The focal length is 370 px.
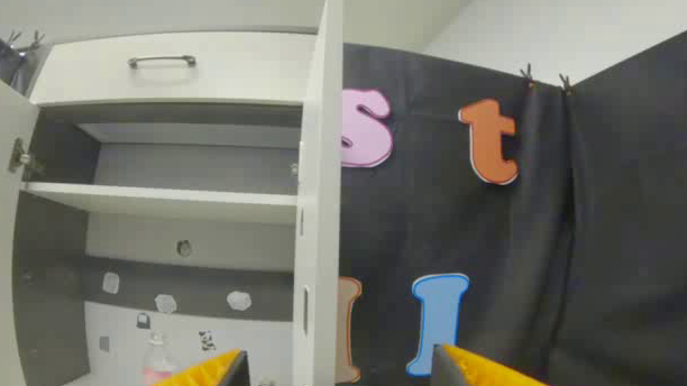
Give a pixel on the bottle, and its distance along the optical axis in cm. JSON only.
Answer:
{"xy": [158, 358], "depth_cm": 64.7}

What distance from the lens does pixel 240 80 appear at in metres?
0.506

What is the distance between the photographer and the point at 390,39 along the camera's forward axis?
2.160 metres

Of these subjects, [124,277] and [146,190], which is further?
[124,277]

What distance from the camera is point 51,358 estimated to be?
45.7cm

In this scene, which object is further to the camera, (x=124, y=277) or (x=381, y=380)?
(x=381, y=380)

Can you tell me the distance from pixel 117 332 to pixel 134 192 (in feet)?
1.412

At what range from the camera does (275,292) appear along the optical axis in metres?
0.794

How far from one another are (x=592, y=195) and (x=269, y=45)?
88.9cm

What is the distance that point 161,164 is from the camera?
71.5cm

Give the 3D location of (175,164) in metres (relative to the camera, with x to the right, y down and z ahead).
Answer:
(-0.374, -0.074, 0.727)

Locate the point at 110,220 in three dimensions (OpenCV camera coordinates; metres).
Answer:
(-0.503, 0.065, 0.648)

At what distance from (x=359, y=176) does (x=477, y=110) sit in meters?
0.403

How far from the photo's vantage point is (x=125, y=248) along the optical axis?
0.656 m

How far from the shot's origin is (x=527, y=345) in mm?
770

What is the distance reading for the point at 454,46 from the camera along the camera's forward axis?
1838 mm

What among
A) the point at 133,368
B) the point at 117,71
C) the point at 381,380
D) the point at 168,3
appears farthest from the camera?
the point at 168,3

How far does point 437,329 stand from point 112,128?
893 mm
